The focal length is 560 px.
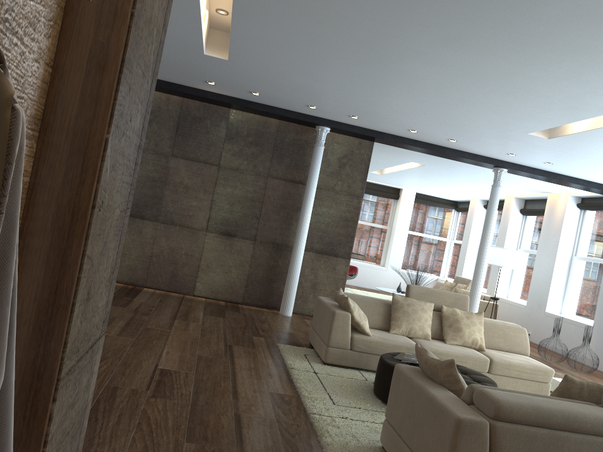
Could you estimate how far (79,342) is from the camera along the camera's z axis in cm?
104

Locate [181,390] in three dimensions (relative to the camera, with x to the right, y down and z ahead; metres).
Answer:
(-0.88, 1.21, 4.14)

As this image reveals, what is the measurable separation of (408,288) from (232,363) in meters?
2.43

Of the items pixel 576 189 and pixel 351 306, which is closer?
pixel 351 306

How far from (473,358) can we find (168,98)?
559cm

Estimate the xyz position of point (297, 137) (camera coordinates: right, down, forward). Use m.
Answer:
(-0.06, -1.36, 8.66)

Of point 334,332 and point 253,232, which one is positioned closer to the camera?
point 334,332

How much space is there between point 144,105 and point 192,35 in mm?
4644

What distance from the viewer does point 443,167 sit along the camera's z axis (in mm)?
10635

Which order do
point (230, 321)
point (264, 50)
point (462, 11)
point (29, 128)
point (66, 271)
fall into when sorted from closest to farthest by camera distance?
point (29, 128)
point (66, 271)
point (462, 11)
point (264, 50)
point (230, 321)

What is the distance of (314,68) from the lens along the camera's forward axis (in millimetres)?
5820

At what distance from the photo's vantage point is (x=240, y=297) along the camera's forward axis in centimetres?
860

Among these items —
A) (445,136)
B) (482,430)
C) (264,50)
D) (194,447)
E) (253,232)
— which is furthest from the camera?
(253,232)

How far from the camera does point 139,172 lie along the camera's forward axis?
833 centimetres

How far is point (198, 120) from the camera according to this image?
27.7ft

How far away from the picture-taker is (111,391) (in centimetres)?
384

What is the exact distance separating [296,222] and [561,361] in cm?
507

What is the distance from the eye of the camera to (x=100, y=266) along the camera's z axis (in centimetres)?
110

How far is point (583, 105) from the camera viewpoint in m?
5.23

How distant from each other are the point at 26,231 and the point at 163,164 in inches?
303

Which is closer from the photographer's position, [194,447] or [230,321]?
[194,447]

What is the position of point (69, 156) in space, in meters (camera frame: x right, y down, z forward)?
(-0.38, -0.11, 0.92)

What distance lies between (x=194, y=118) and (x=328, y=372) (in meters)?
4.66
